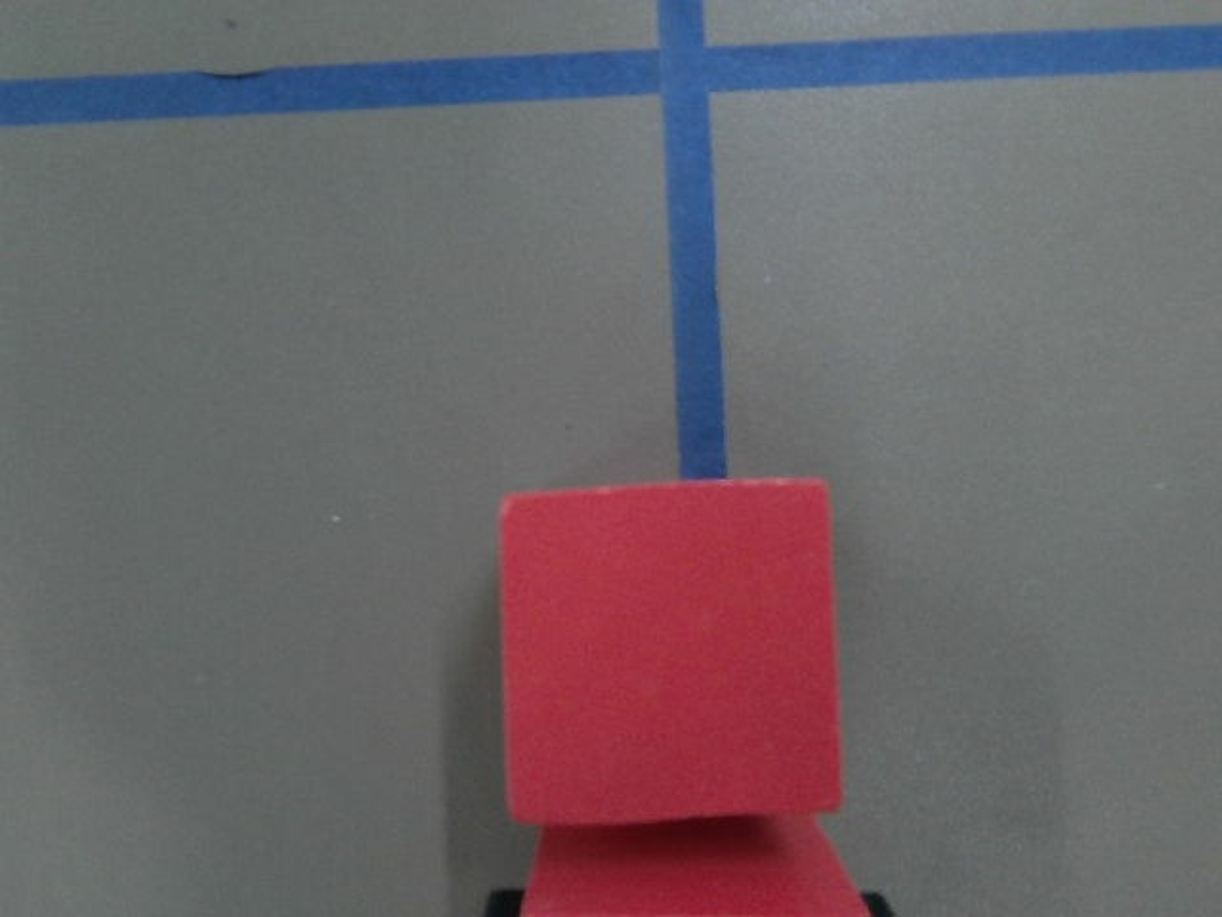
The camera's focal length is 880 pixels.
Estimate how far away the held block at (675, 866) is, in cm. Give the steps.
True span ≈ 4.9 cm
Edge pixels: (535, 866), (841, 866)
Span in pixels = 841 − 535 = 306 px
Distance from the camera = focal length × true span / span in pixels = 880 × 4.9 / 306 = 14.1 cm
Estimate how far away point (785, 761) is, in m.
0.13
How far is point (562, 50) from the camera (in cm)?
18.8
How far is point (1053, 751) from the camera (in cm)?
18.0
